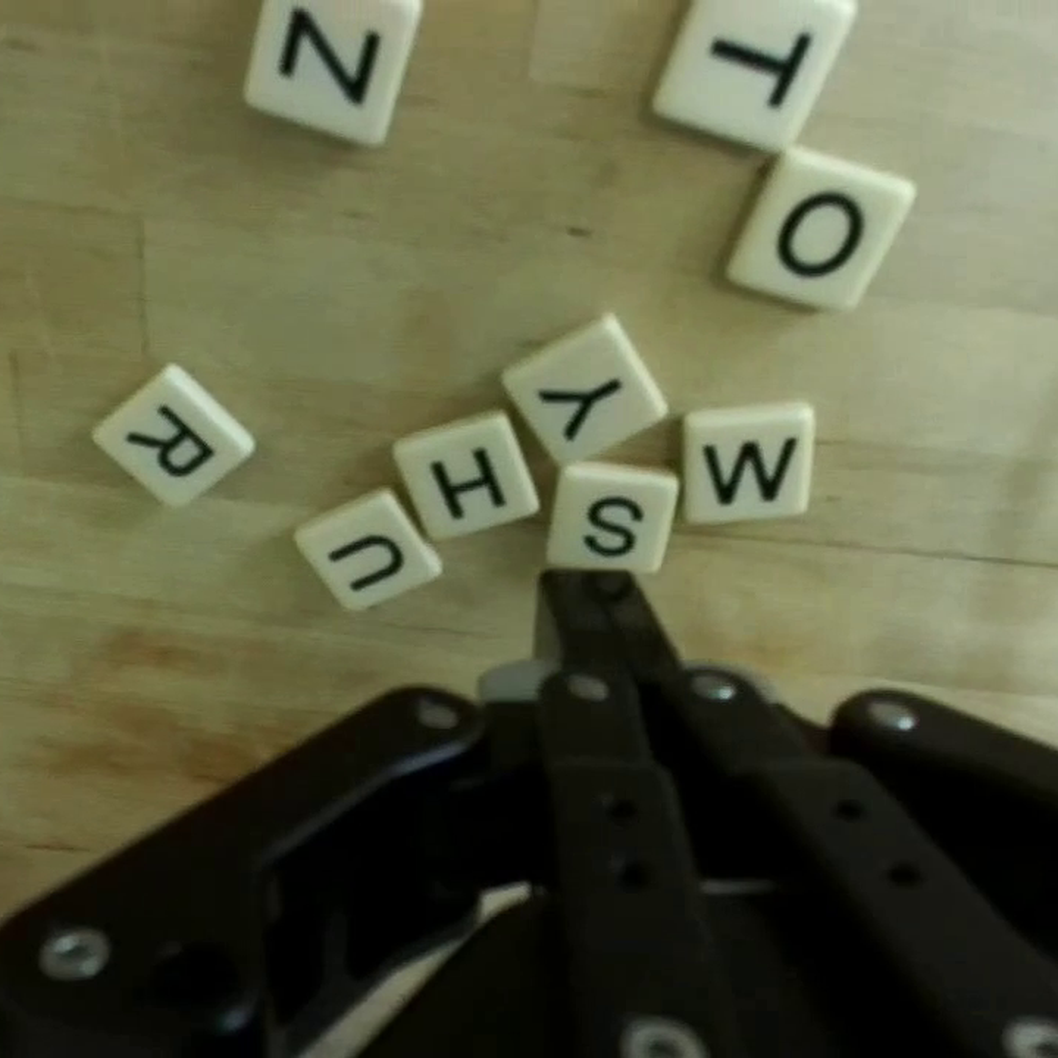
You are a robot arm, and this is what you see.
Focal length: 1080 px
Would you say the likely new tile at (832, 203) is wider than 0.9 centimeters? Yes
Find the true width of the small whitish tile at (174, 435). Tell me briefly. About 1.9 centimeters.
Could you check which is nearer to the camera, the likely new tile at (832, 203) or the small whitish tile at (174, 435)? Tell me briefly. The closer one is the likely new tile.
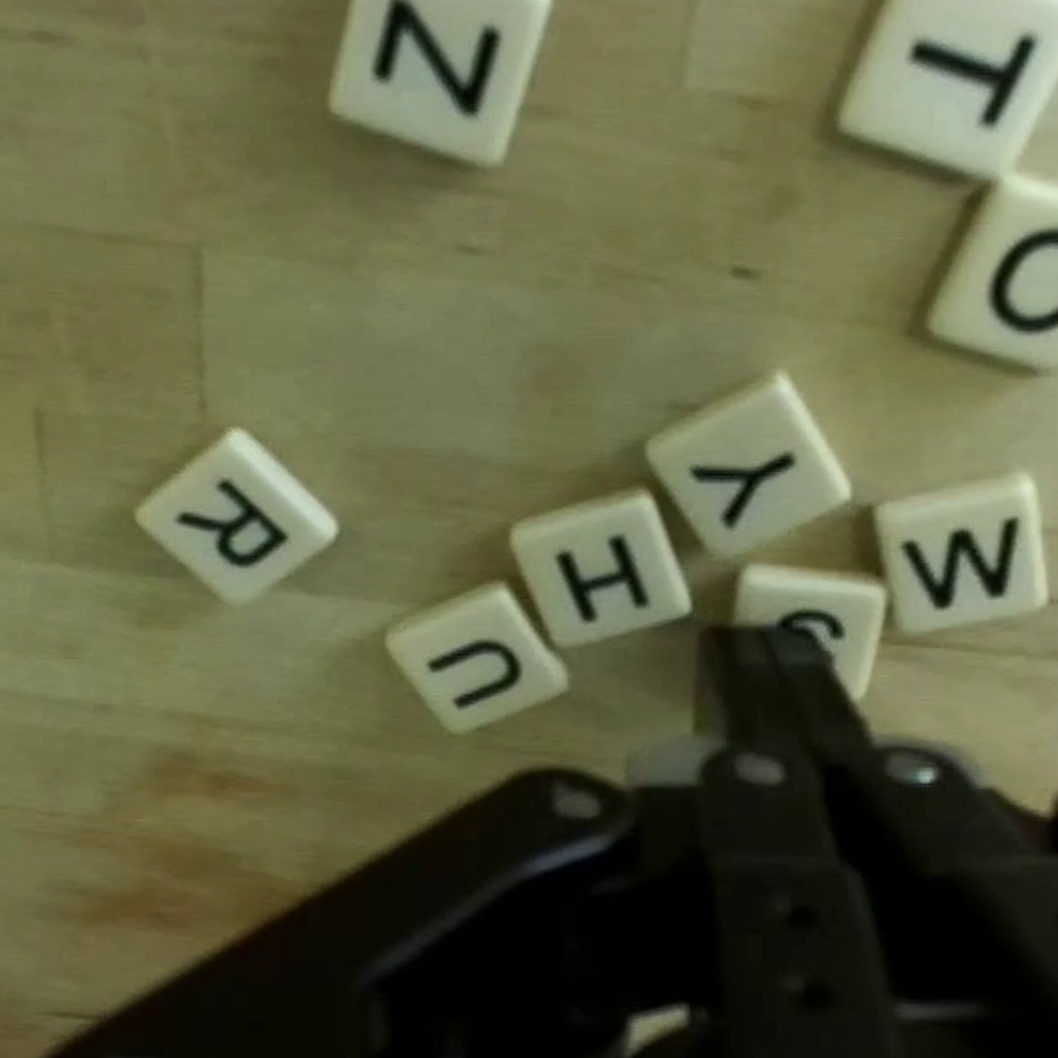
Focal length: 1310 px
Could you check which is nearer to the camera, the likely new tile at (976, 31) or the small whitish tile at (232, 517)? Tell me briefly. The closer one is the likely new tile.
